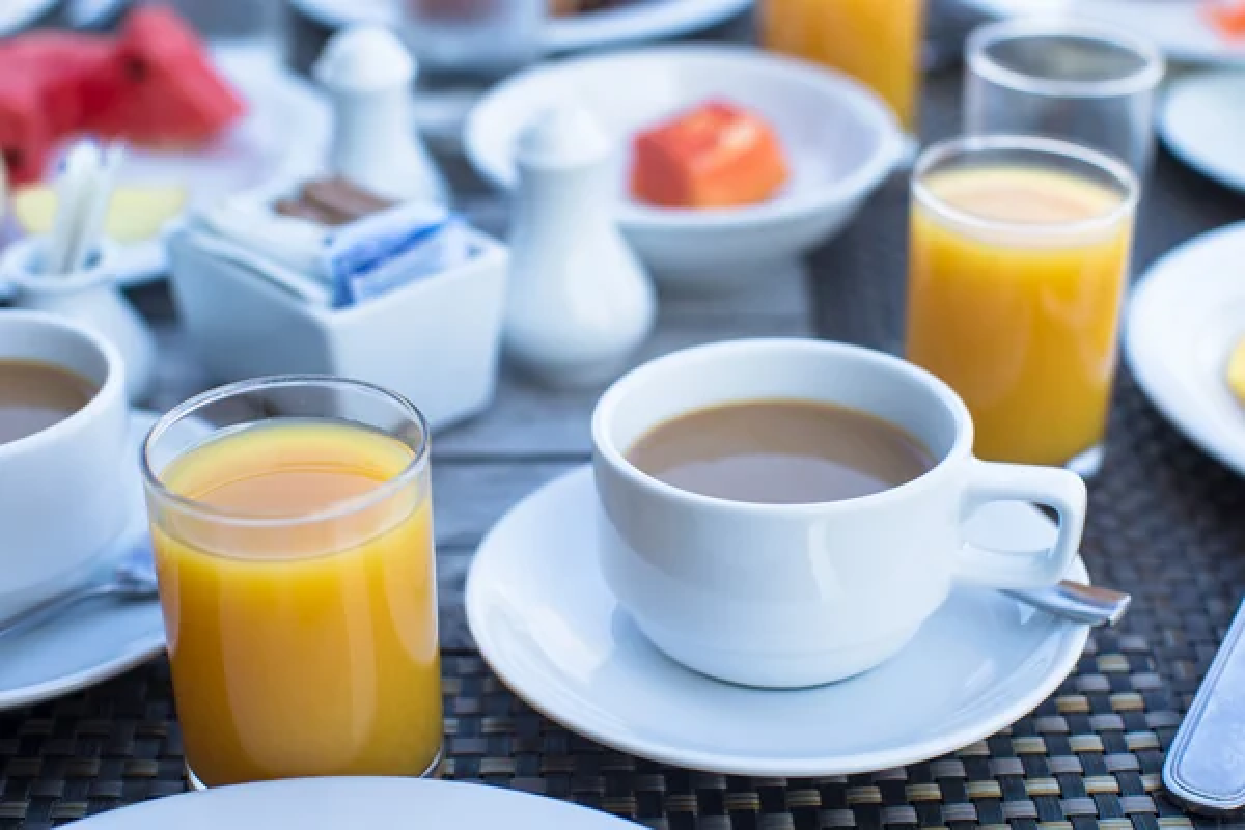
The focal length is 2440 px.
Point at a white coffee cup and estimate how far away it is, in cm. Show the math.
Position in the image: (804, 552)
Endpoints: (600, 519), (1082, 523)
Span in the image = sqrt((1082 - 600)**2 + (523 - 519)**2) = 482 px
Actual span ~ 11.7 cm
Distance = focal length * actual span / span in the image = 2440 * 11.7 / 482 = 59.2 cm
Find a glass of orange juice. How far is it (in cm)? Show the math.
Position in the image: (297, 579)
Endpoints: (272, 380), (322, 775)
Span in the image = sqrt((322 - 272)**2 + (775 - 380)**2) = 398 px
Actual span ~ 9.3 cm
Distance = focal length * actual span / span in the image = 2440 * 9.3 / 398 = 57.0 cm
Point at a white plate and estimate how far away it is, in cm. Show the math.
Position in the image: (737, 723)
Endpoints: (472, 627), (1053, 689)
Span in the image = sqrt((1053 - 472)**2 + (689 - 627)**2) = 584 px
Actual span ~ 14.4 cm
Distance = focal length * actual span / span in the image = 2440 * 14.4 / 584 = 60.2 cm
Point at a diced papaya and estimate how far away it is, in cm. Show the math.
Position in the image: (708, 160)
Endpoints: (631, 169), (783, 152)
Span in the image = sqrt((783 - 631)**2 + (169 - 152)**2) = 153 px
Actual span ~ 5.2 cm
Distance = focal length * actual span / span in the image = 2440 * 5.2 / 153 = 82.9 cm
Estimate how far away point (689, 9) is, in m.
1.03
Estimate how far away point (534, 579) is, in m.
0.64
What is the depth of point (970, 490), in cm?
59.6
